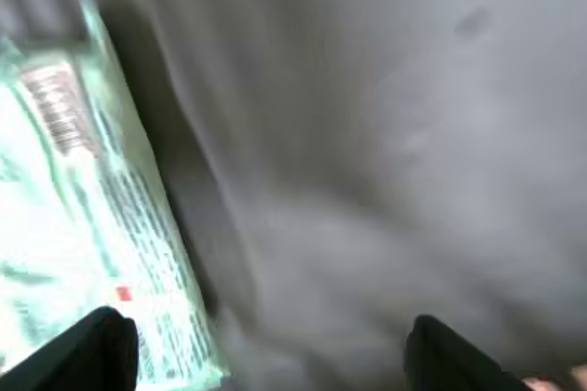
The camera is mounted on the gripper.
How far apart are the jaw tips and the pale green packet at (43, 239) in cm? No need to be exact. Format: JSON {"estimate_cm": 8}
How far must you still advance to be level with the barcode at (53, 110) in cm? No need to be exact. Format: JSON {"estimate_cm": 5}
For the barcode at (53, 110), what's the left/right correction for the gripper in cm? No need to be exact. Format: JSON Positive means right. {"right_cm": -6}
